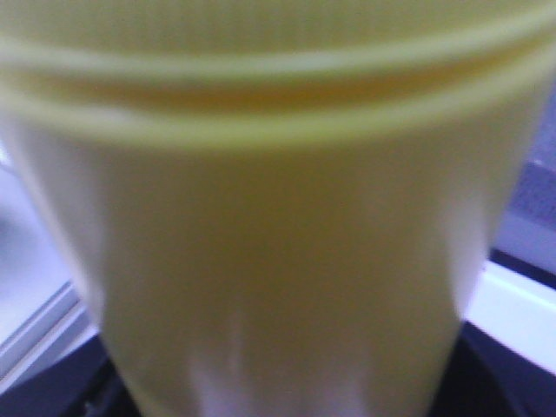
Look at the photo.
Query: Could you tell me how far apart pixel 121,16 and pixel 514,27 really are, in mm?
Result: About 92 mm.
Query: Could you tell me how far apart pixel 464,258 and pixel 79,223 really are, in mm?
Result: About 68 mm.
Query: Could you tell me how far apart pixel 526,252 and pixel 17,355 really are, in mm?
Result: About 350 mm.
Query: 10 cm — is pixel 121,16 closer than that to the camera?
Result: Yep.
